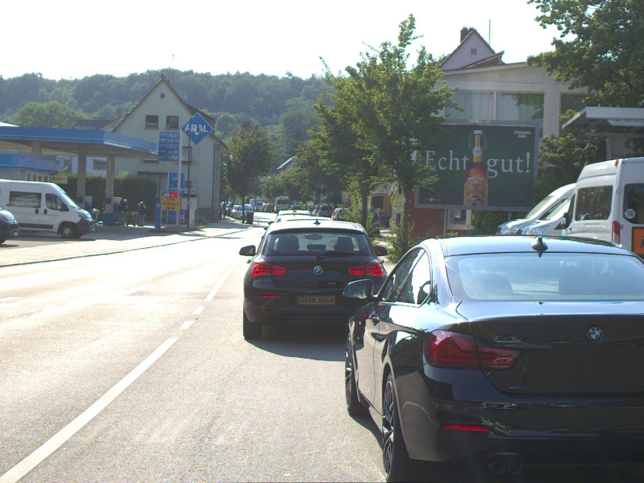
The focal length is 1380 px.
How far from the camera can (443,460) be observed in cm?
645

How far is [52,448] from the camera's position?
8.78 m

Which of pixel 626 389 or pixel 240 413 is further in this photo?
pixel 240 413

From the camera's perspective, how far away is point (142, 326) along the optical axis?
18.2m

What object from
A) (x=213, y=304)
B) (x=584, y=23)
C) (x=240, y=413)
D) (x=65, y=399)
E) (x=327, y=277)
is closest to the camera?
(x=240, y=413)

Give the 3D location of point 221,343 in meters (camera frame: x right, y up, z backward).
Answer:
(-1.16, -1.17, -15.87)

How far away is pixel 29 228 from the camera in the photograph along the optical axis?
5227 centimetres

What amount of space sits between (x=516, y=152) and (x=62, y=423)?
34.8m

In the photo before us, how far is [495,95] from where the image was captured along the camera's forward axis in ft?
163

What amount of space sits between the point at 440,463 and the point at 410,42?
3655cm

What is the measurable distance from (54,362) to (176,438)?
4834mm

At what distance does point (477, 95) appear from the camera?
49.7m

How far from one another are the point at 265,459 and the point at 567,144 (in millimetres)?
42005

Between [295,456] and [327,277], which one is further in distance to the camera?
[327,277]

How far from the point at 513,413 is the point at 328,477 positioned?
201 cm

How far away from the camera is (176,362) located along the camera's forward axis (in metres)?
14.0

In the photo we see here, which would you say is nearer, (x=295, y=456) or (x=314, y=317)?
(x=295, y=456)

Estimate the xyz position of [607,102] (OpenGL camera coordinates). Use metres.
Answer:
(8.76, 4.23, -42.38)

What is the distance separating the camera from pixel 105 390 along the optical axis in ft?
38.1

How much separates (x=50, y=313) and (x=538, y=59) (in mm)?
25937

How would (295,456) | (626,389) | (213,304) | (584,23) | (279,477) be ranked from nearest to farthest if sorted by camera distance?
1. (626,389)
2. (279,477)
3. (295,456)
4. (213,304)
5. (584,23)

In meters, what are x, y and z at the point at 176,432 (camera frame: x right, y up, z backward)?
(-1.01, -1.32, -9.58)

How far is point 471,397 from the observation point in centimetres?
640
